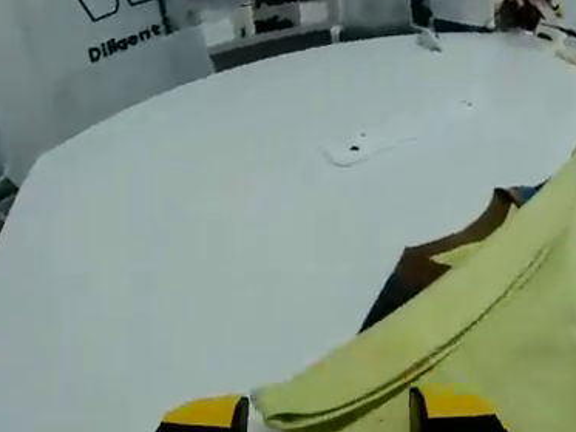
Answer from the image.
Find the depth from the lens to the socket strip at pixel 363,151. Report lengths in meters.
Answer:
0.330 m.
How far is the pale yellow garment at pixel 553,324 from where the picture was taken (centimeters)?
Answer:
13.8 cm.
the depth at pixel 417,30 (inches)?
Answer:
70.2 in.
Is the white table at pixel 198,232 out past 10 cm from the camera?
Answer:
Yes.
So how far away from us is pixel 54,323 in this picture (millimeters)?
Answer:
214 mm.
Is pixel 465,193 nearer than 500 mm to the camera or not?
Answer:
Yes.
